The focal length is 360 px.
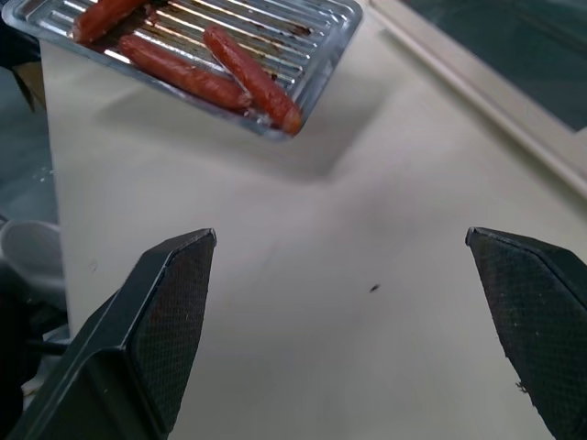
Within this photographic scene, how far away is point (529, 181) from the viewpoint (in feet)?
0.800

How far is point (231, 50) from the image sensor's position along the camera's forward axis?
9.15 inches

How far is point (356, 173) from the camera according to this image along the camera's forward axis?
0.262 meters

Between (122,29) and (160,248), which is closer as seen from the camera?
(160,248)

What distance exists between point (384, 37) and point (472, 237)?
12.75 inches

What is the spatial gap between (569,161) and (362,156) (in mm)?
130

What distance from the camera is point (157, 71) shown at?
233 millimetres

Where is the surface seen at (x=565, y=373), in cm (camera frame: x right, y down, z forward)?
(4.9, 2.8, 6.4)

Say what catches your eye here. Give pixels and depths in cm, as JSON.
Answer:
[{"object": "tray", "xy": [312, 38], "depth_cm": 27.3}]

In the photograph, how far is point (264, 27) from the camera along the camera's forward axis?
0.273 metres

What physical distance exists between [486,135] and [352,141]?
101mm

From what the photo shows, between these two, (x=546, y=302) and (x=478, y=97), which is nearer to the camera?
(x=546, y=302)

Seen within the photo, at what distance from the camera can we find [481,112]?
281 millimetres

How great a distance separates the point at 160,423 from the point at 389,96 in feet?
1.005

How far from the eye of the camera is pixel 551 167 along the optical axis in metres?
0.228

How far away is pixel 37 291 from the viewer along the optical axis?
1.314ft

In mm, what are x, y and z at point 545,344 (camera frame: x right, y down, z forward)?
(50, 24, 70)
